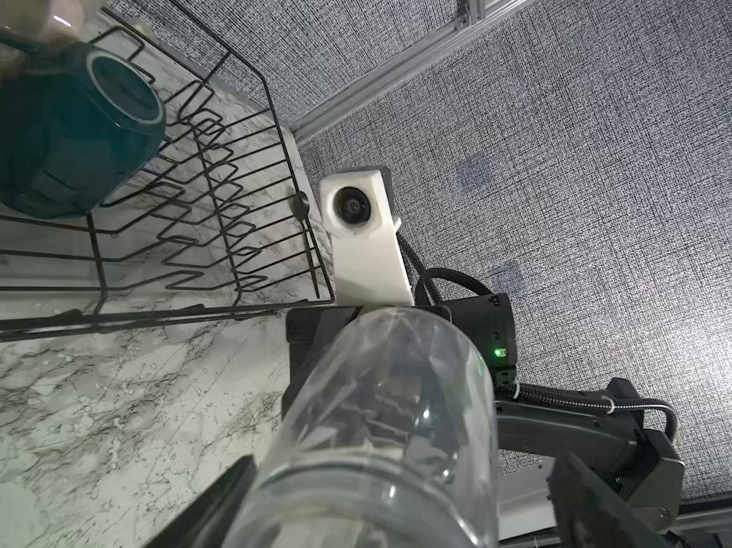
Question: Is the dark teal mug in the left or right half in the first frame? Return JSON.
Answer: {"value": "left"}

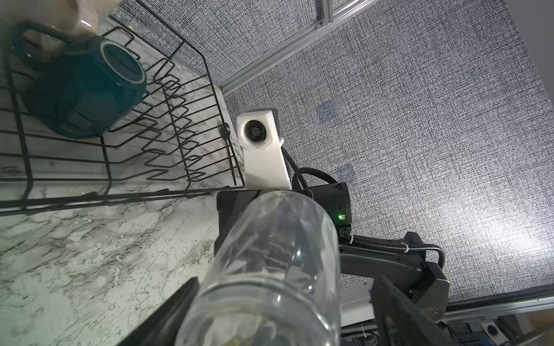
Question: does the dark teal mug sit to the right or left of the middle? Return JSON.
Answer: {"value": "left"}

